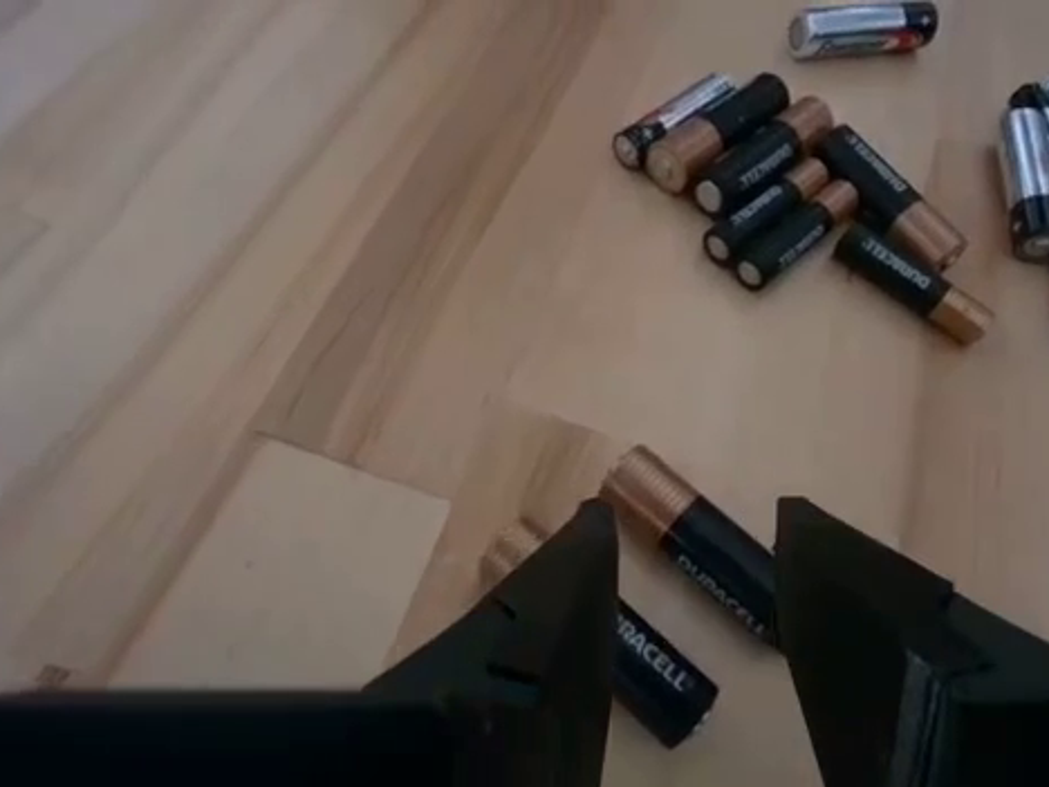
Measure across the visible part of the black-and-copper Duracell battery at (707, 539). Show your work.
Physical span ≈ 1.4 cm
Endpoints: (682, 570), (727, 517)
Span in pixels = √((727 − 682)² + (570 − 517)²) = 70 px
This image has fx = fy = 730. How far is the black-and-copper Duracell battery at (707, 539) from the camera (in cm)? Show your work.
Distance = focal length × physical span ÷ span in pixels = 730 × 1.4 ÷ 70 = 14.6 cm
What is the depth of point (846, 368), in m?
0.18
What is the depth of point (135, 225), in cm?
16.8
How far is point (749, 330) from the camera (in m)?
0.18
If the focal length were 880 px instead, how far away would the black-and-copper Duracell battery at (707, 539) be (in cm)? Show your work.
Distance = focal length × physical span ÷ span in pixels = 880 × 1.4 ÷ 70 = 17.6 cm
